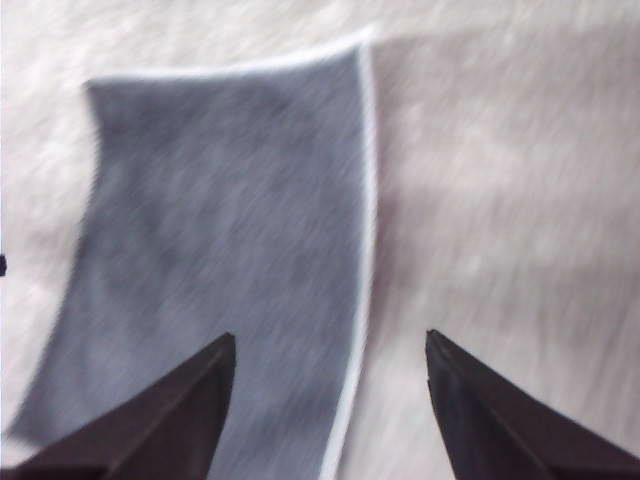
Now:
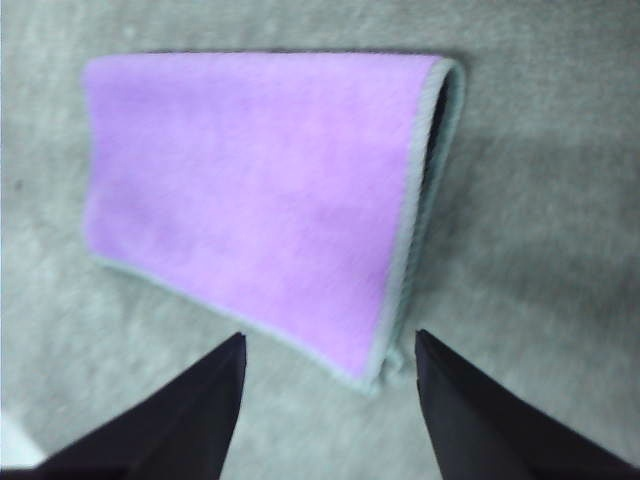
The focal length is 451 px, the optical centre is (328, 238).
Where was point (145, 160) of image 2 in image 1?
[84, 381]
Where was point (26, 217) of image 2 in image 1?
out of view
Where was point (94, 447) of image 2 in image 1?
on the gripper
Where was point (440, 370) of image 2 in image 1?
on the gripper
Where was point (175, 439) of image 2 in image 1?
on the gripper
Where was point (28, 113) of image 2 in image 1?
out of view
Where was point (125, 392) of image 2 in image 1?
out of view
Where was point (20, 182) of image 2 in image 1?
out of view
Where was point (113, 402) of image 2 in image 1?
out of view
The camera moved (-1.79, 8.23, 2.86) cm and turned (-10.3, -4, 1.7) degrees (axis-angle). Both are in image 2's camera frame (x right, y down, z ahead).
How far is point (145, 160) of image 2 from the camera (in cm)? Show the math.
Same point in image 1: (84, 381)
Lens distortion: small
Corrected for the turn = (84, 381) rotated by (10.3, 4, -1.7) degrees = (135, 299)
Disparity in y = 299 - 160 = 139 px
Pixels from centre = 299 - 238 = 61 px
Depth = (focal length * move down - pixels from centre * move ahead) / disparity = (451 * 8.23 - 61 * 2.86) / 139 = (3711.73 - 174.46) / 139 = 3537.27 / 139 = 25.4 cm
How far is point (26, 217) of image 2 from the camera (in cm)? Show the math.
Same point in image 1: out of view, so can't triangulate
Depth by eye: about 36.6 cm
